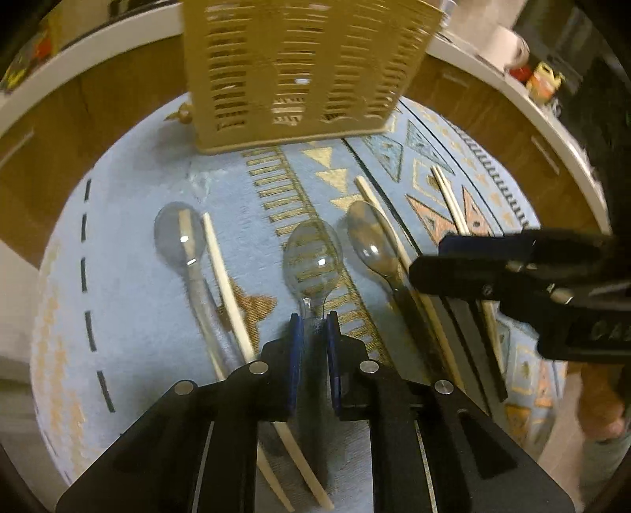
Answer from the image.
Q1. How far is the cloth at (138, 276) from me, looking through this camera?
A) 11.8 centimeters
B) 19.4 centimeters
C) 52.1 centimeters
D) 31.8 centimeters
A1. A

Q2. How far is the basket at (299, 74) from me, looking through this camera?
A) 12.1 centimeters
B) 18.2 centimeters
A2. A

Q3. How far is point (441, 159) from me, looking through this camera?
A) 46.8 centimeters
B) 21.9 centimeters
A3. B

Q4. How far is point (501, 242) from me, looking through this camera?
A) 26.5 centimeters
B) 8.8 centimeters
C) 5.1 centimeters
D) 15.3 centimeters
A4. B

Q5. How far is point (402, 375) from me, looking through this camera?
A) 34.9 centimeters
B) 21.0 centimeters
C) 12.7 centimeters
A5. C

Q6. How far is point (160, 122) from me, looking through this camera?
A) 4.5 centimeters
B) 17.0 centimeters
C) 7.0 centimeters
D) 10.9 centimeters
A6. B

